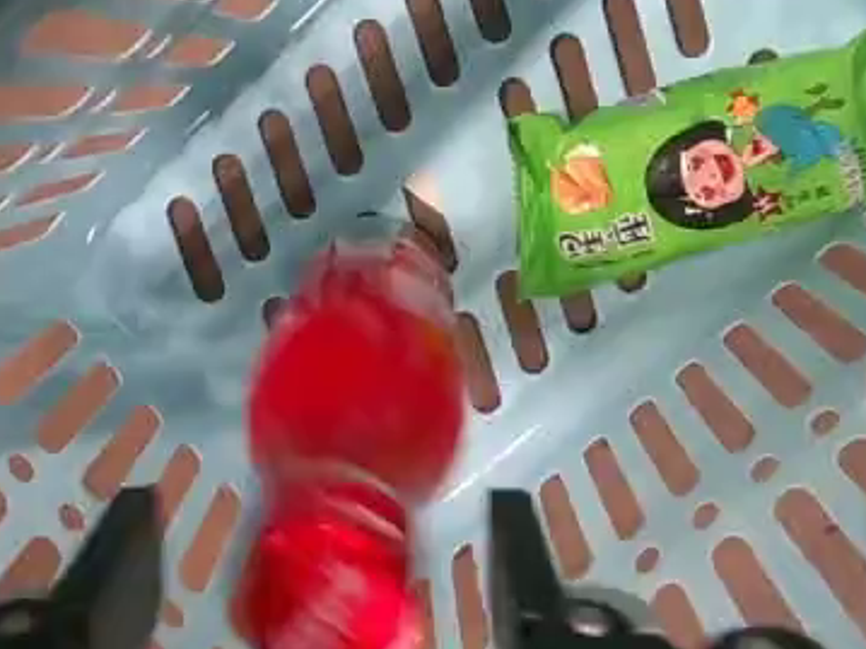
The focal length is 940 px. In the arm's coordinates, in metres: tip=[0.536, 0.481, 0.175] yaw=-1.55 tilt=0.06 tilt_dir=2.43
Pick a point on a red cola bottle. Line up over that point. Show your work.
Red cola bottle: at (346, 425)
Spot straight below the gripper: (328, 524)
Gap right in the image: about 0.000 m
Gap up in the image: about 0.000 m
Image right, in the arm's axes = (cos(yaw), sin(yaw)) = (cos(-1.55), sin(-1.55)) = (0.021, -1.000)
Image up, in the arm's axes = (-sin(yaw), cos(yaw)) = (1.000, 0.021)
Move = gap right * image right + gap up * image up = 0.000 * (0.021, -1.000) + 0.000 * (1.000, 0.021) = (0.000, 0.000) m
New position = tip + move = (0.536, 0.481) + (0.000, 0.000) = (0.536, 0.481) m
Distance to move = sqrt(0.000^2 + 0.000^2) = 0.000 m
Lined up before moving (within 0.02 m)? 0.000 < 0.02, so yes
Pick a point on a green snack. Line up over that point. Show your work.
Green snack: at (710, 167)
Spot straight below the gripper: (328, 524)
Gap right in the image: about 0.102 m
Gap up in the image: about 0.042 m
Image right, in the arm's axes = (cos(yaw), sin(yaw)) = (cos(-1.55), sin(-1.55)) = (0.021, -1.000)
Image up, in the arm's axes = (-sin(yaw), cos(yaw)) = (1.000, 0.021)
Move = gap right * image right + gap up * image up = 0.102 * (0.021, -1.000) + 0.042 * (1.000, 0.021) = (0.044, -0.101) m
New position = tip + move = (0.536, 0.481) + (0.044, -0.101) = (0.580, 0.380) m
Distance to move = sqrt(0.044^2 + (-0.101)^2) = 0.110 m
Lined up before moving (within 0.02 m)? 0.110 >= 0.02, so no
